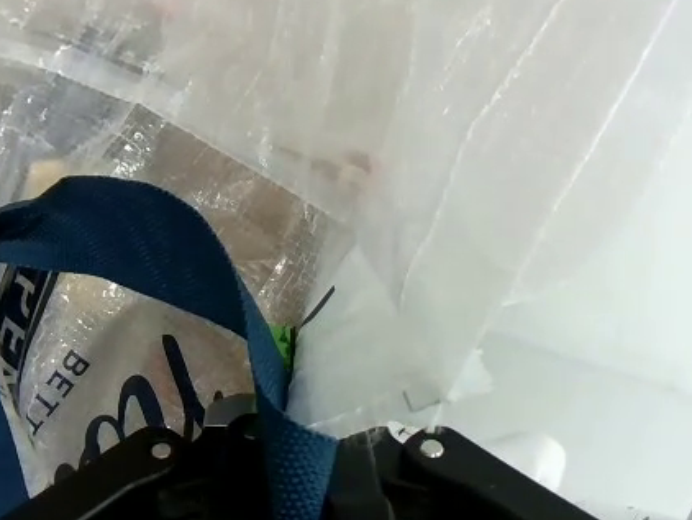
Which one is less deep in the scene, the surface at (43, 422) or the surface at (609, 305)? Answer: The surface at (43, 422).
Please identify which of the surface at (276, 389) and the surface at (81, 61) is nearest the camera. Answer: The surface at (276, 389).
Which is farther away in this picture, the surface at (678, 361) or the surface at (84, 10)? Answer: The surface at (678, 361).
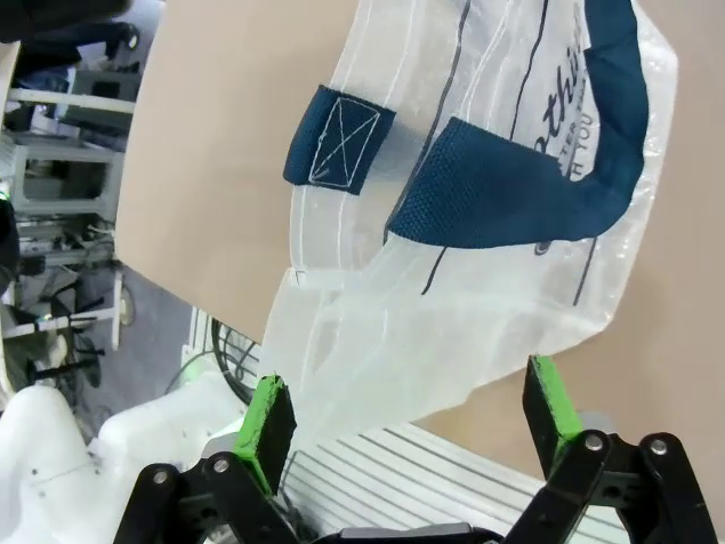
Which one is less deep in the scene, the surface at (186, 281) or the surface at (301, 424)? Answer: The surface at (301, 424).
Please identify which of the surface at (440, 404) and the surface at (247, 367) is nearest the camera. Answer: The surface at (440, 404).
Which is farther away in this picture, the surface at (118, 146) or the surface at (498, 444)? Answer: The surface at (118, 146).
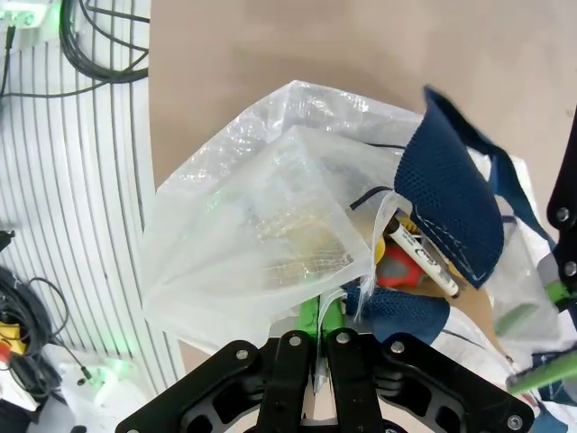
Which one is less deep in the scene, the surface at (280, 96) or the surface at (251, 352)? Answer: The surface at (251, 352).
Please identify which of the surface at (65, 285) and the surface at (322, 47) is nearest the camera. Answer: The surface at (322, 47).
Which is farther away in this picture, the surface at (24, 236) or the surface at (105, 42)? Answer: The surface at (24, 236).
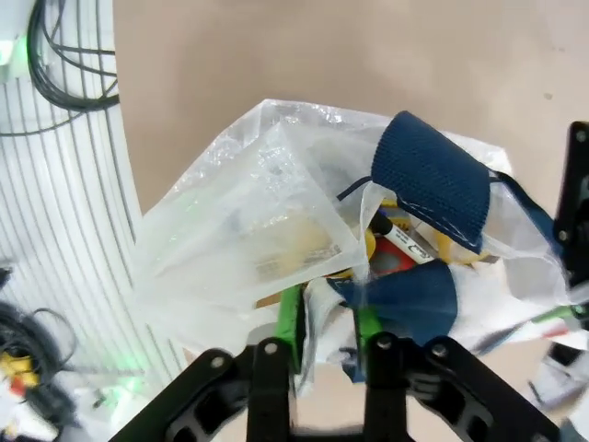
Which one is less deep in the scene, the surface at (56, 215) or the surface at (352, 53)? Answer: The surface at (352, 53).
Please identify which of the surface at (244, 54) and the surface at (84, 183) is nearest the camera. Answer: The surface at (244, 54).
